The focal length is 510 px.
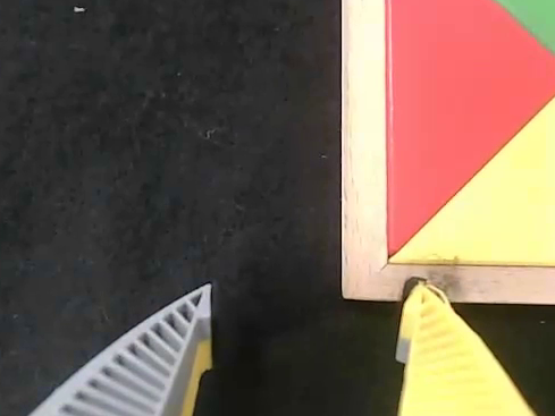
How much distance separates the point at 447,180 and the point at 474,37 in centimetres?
3.9

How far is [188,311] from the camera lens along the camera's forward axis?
11.2 centimetres

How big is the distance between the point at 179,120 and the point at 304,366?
0.072 metres

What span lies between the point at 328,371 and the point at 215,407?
3.0 cm

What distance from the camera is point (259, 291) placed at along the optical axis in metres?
0.133

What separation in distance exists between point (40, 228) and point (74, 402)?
0.063m

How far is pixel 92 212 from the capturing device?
13.3cm

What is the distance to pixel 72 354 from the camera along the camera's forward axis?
0.129 meters

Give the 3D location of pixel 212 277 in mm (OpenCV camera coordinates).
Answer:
(-17, 18, 133)

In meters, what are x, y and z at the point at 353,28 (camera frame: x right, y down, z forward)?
(0.020, -0.048, 0.141)

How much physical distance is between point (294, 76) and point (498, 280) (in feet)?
0.243

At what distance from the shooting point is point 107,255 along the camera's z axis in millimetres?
132

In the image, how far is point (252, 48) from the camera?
0.464 ft

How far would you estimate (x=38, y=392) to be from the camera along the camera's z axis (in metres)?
0.127

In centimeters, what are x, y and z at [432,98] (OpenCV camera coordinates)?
(4.0, -2.9, 13.8)

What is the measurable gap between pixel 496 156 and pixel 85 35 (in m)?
0.114

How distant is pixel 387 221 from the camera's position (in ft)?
0.439

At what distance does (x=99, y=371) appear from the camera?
0.091 metres
